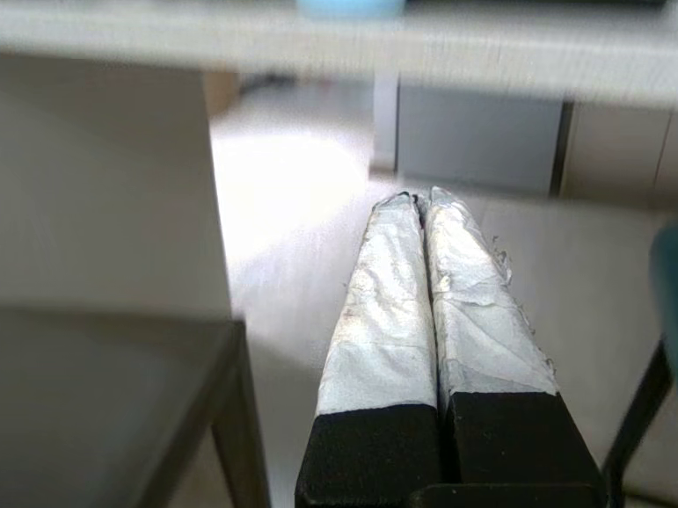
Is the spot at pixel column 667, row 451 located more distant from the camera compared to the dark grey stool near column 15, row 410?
Yes

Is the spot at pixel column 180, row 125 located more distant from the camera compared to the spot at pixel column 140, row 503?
Yes

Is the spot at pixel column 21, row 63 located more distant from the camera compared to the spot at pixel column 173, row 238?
No

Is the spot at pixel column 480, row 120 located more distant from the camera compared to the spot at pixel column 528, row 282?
Yes

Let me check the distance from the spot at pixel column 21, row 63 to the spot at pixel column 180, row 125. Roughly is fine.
About 374 mm

